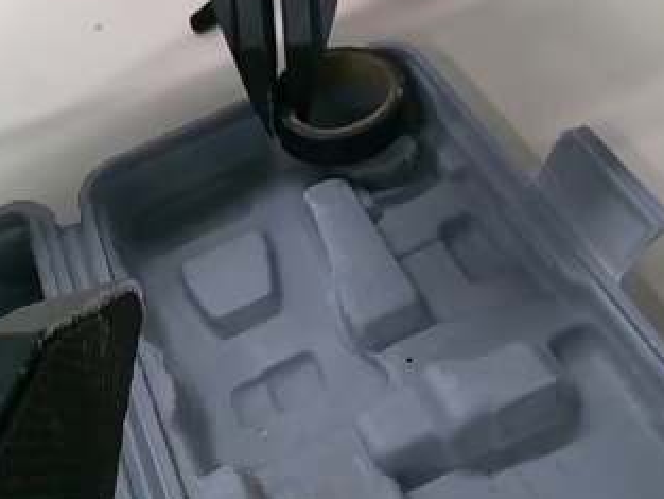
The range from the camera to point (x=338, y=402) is 216 mm.
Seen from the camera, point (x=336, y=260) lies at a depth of 236 mm.
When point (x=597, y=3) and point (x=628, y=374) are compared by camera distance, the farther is point (x=597, y=3).
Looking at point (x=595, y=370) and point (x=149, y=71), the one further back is point (x=149, y=71).
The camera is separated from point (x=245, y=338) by 234 mm.
